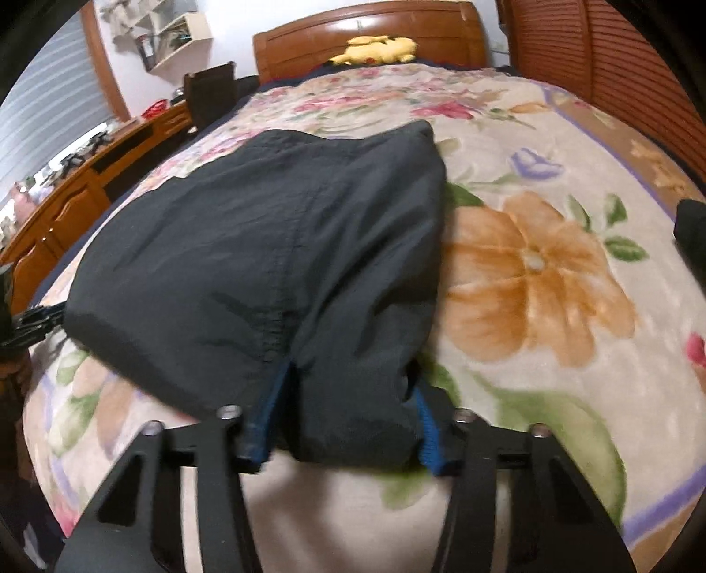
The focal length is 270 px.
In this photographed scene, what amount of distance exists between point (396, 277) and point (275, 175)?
14.4cm

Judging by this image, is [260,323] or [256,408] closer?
[256,408]

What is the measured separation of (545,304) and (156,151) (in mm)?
1915

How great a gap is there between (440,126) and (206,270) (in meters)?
0.385

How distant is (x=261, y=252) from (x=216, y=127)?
1.244 m

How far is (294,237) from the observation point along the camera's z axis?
0.140 m

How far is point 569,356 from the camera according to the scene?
103mm

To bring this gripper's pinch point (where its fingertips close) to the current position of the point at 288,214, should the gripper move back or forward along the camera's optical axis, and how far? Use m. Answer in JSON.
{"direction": "forward", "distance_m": 0.021}

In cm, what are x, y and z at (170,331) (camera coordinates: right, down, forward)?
(-9.5, 2.1, 12.5)

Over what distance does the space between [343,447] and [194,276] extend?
11.6cm

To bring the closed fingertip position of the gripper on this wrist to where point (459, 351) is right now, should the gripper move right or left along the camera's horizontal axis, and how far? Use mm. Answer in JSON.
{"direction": "right", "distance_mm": 55}

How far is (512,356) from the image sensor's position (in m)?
0.113

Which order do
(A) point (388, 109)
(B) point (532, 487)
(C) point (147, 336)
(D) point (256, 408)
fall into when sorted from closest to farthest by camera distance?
(B) point (532, 487) < (D) point (256, 408) < (C) point (147, 336) < (A) point (388, 109)

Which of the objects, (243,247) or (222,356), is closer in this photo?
(222,356)

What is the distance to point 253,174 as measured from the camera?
20.3 centimetres

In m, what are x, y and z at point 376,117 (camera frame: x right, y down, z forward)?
(0.059, -0.331, 0.437)

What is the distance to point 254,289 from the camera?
0.420ft

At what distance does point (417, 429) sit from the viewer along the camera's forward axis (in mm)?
84

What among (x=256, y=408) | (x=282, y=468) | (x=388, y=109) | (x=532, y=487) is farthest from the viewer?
(x=388, y=109)

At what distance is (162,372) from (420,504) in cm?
14.1

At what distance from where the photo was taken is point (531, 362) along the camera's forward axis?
0.354 ft

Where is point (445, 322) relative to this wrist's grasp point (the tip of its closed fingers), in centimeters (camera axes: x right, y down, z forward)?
(5.1, -2.0, 0.6)

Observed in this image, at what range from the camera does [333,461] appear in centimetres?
9.6

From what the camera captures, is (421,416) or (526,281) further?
(526,281)

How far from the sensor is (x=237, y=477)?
0.054 m

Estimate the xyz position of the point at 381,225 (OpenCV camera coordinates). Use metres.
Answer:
(0.019, -0.035, 0.138)

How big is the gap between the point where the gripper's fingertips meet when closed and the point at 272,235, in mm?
80
